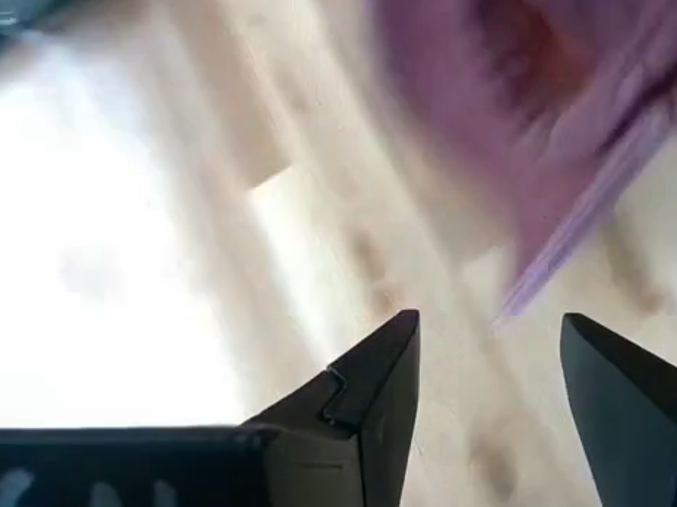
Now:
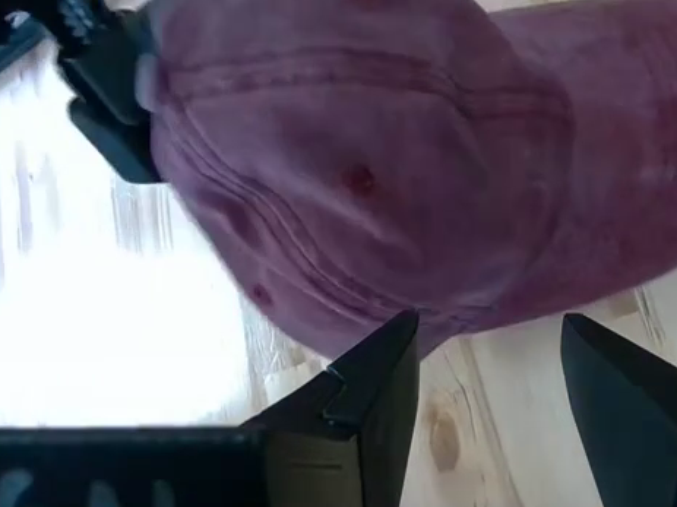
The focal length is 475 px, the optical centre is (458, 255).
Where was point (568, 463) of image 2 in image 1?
hidden
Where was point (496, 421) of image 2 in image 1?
[542, 438]
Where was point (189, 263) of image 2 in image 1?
[157, 336]
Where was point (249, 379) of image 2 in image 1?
hidden
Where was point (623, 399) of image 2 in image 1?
on the gripper
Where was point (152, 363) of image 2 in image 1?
hidden
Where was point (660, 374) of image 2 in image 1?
on the gripper
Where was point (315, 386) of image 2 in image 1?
on the gripper
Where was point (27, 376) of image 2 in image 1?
out of view
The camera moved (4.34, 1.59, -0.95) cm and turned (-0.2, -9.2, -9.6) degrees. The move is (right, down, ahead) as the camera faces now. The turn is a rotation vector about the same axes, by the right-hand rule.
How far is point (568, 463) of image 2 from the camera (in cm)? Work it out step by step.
Match in image 1: hidden, so can't triangulate
Depth ≈ 21.8 cm
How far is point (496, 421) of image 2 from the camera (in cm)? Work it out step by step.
Match in image 1: (542, 438)
Lens distortion: small
Corrected for the turn = (542, 438) rotated by (0.2, 9.2, 9.6) degrees = (590, 461)
Shift in x = 590 - 496 = 94 px
Pixels from centre = 590 - 458 = 132 px
Depth = (focal length × move right - pixels from centre × move ahead) / shift = (475 × 4.34 - 132 × (-0.95)) / 94 = (2061.5 - (-125.4)) / 94 = 2186.9 / 94 = 23.3 cm
